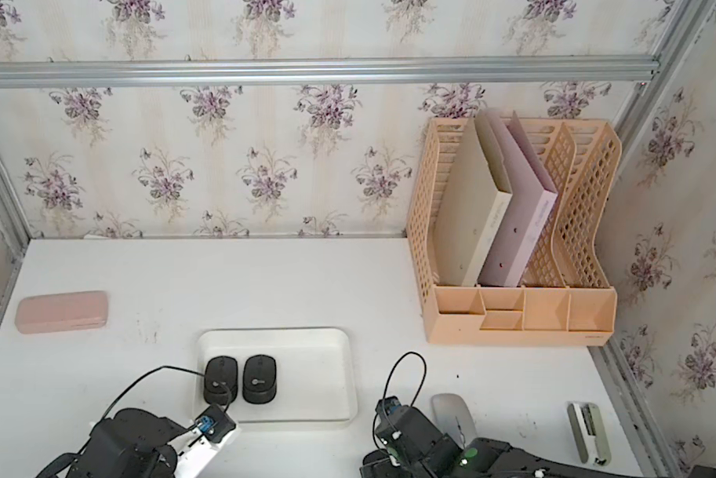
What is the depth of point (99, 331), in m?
1.075
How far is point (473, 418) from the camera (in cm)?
94.9
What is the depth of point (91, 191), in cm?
118.5
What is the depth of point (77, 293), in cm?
112.9
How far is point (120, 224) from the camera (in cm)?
124.3
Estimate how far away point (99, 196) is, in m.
1.193
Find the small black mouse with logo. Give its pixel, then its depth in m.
(222, 378), 0.979 m
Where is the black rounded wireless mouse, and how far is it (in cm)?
(259, 377), 97.0 cm
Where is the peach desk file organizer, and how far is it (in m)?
(565, 295), 1.024 m
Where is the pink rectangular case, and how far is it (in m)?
(89, 310), 1.090 m
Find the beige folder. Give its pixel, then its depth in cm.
(473, 190), 102.5 cm
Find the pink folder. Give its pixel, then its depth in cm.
(534, 194), 89.4 cm
